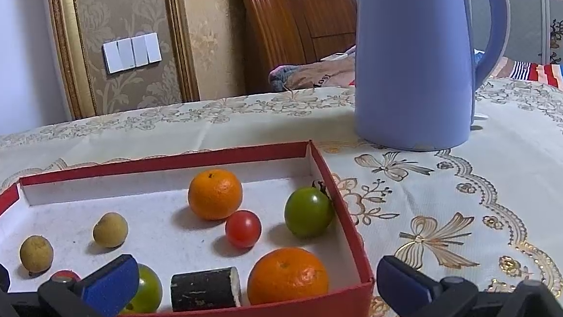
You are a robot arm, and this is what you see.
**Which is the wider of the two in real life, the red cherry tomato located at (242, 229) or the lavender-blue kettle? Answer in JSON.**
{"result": "lavender-blue kettle"}

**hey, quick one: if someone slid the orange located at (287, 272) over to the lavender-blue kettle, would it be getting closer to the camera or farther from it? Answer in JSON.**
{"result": "farther"}

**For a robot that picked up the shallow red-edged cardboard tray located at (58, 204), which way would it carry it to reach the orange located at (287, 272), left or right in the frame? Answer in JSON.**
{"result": "right"}

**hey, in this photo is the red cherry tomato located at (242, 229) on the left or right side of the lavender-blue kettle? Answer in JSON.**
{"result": "left"}

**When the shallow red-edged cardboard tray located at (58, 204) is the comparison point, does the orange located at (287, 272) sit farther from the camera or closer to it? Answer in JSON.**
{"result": "closer"}

